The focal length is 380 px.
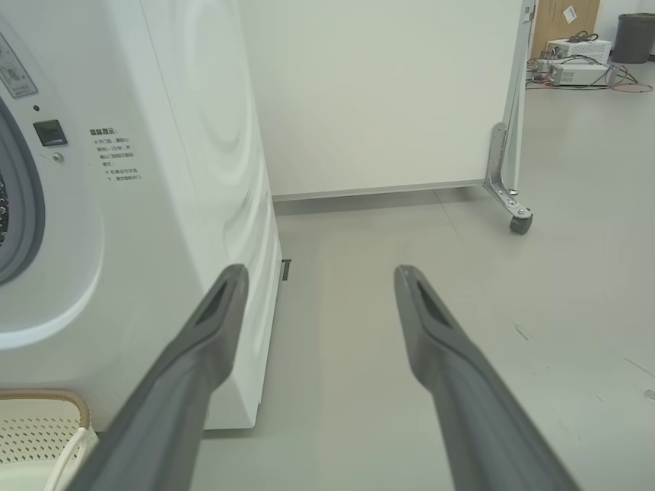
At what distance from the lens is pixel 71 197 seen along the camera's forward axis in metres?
0.333

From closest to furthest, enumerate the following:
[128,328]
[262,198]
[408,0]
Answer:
[128,328], [262,198], [408,0]

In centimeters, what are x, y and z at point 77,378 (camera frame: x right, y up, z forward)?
(-32.1, -16.8, 44.2)

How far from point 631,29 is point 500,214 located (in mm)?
2779

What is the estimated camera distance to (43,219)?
0.347 meters

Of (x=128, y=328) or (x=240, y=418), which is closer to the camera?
(x=128, y=328)

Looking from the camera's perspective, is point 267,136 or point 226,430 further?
point 267,136

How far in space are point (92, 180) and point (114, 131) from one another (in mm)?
50

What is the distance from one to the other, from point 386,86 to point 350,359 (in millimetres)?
672

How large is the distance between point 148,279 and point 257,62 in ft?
2.380

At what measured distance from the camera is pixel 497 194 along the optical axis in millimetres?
1063

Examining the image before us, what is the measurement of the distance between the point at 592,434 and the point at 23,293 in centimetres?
75.1

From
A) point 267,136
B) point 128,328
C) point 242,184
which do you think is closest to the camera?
point 128,328

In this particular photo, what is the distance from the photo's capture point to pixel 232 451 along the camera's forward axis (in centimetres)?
52.3

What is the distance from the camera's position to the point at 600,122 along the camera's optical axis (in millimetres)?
1714

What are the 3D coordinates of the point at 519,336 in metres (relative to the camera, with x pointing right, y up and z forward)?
(0.343, -0.165, 0.689)

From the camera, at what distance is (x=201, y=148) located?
39.3 centimetres

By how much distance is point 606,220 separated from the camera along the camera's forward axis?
39.76 inches

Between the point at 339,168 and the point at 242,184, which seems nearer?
the point at 242,184

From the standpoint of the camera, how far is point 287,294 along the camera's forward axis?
0.846 m

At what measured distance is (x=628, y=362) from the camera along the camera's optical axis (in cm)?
62.1

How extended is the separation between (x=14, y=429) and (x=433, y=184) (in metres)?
1.062

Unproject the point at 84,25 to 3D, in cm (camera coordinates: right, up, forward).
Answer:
(-16.7, 15.1, 25.1)
